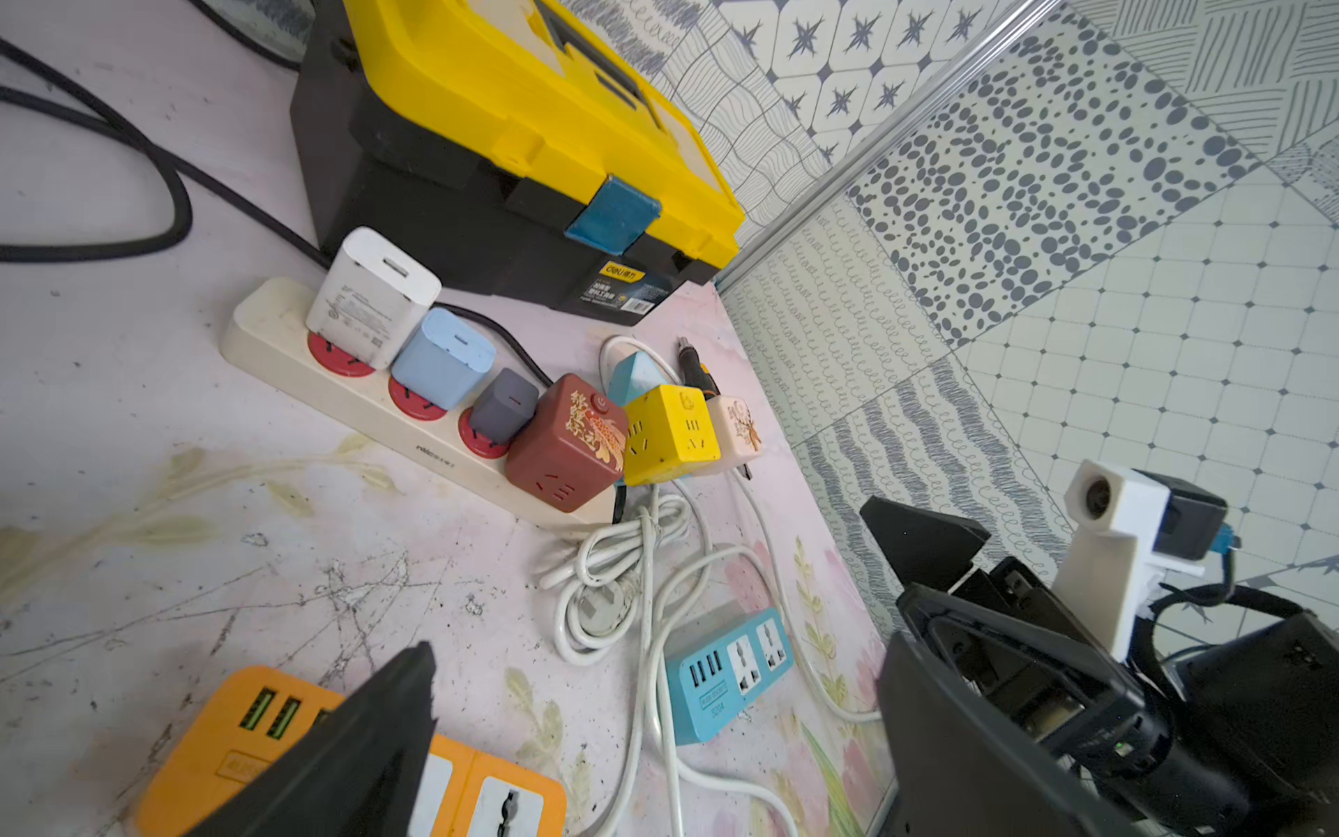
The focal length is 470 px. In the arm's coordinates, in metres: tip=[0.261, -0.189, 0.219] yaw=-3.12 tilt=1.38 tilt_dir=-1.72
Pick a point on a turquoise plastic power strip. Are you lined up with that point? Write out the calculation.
Turquoise plastic power strip: pixel (727, 660)
Spot straight below the gripper: (337, 827)
Offset right in the picture ~ 0.223 m
Offset up in the picture ~ 0.112 m
Picture right, in the arm's axes = (cos(yaw), sin(yaw)) = (cos(-3.12), sin(-3.12)) = (-1.000, -0.022)
Picture up, in the arm's axes = (-sin(yaw), cos(yaw)) = (0.022, -1.000)
Move = offset right * picture right + offset up * picture up = 0.223 * (-1.000, -0.022) + 0.112 * (0.022, -1.000) = (-0.221, -0.117) m
New position = tip + move = (0.261, -0.189) + (-0.221, -0.117) = (0.040, -0.306) m
Length of the move = sqrt((-0.221)**2 + (-0.117)**2) = 0.250 m
Lined up (within 0.02 m)? 0.250 >= 0.02, so no
